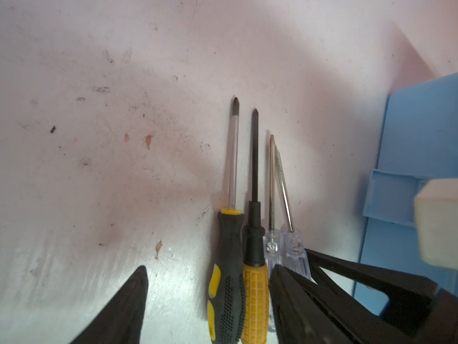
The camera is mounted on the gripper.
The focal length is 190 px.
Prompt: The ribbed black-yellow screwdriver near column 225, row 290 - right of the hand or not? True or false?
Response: true

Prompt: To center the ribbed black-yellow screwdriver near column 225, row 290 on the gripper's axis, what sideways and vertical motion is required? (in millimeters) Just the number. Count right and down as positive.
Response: 12, 31

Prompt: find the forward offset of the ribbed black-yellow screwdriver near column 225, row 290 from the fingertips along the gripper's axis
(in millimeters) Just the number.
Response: 15

